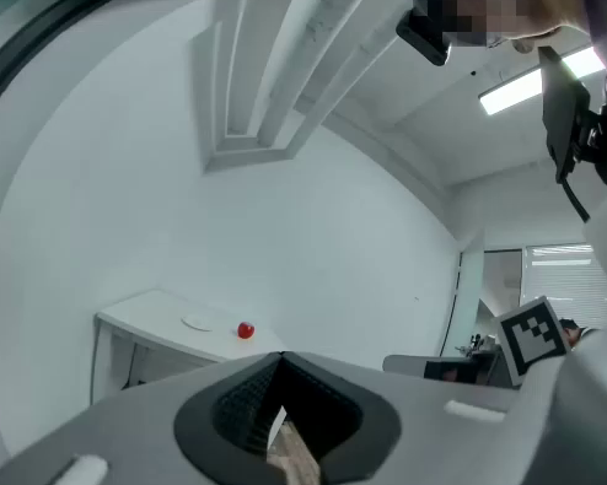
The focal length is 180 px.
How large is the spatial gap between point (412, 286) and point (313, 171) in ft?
5.168

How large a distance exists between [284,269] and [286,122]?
4.096 feet

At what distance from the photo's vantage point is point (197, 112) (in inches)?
25.68

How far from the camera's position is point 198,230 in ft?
3.463

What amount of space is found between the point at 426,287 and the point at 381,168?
148.4 centimetres

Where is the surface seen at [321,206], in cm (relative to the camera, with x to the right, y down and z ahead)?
(14.2, -28.4, 147.4)

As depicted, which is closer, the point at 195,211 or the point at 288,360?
the point at 288,360

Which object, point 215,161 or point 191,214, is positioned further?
point 215,161

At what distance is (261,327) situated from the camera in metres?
1.099

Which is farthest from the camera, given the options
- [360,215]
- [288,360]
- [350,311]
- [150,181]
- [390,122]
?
[390,122]

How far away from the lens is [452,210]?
3033 millimetres

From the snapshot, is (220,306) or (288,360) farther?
(220,306)

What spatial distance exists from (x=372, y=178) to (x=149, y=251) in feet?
6.327

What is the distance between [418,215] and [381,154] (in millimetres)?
899

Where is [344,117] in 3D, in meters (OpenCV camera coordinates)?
(0.505, -1.506, 2.040)

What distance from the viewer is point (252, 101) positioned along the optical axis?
39.99 inches

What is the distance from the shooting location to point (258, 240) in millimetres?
1213

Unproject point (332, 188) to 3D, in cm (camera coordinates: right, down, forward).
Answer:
(24.4, -45.8, 155.7)

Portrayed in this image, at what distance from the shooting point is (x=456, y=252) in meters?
2.553

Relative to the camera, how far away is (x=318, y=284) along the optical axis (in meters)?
1.355

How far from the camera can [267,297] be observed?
1172 mm

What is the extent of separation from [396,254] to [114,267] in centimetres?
208.4

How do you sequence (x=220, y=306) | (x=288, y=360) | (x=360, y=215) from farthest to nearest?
1. (x=360, y=215)
2. (x=220, y=306)
3. (x=288, y=360)
